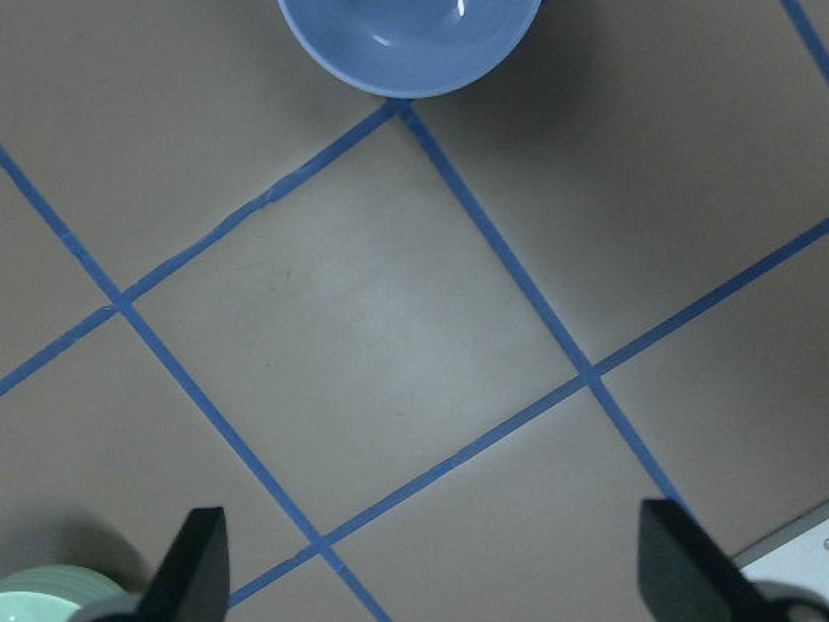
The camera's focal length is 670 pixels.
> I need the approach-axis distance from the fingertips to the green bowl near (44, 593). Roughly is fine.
About 26 centimetres.
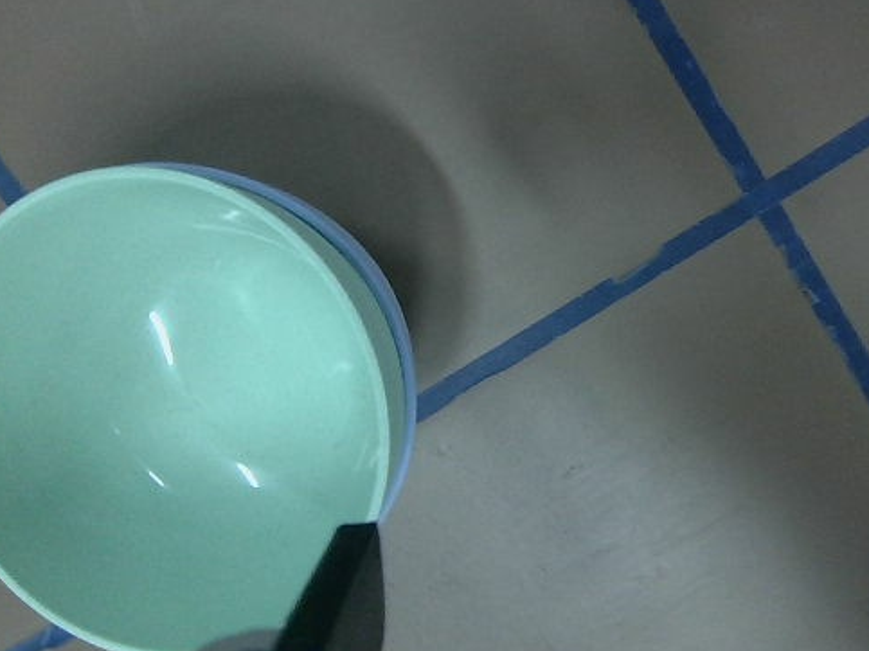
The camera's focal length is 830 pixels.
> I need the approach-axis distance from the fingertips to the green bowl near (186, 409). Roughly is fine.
About 16 centimetres.
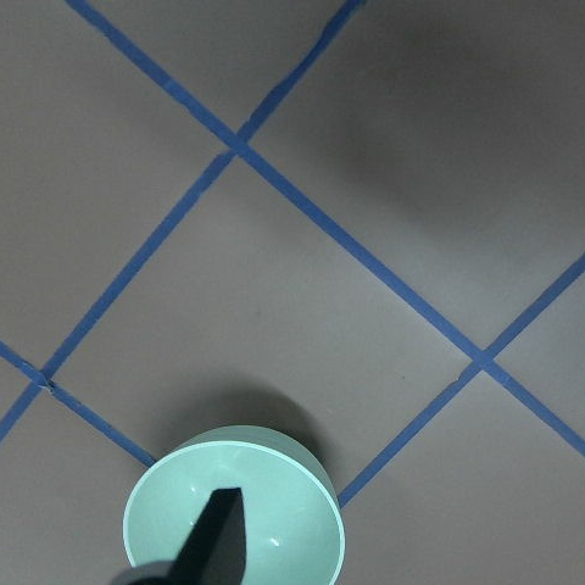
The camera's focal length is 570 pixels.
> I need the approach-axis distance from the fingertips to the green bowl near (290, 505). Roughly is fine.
About 25 centimetres.
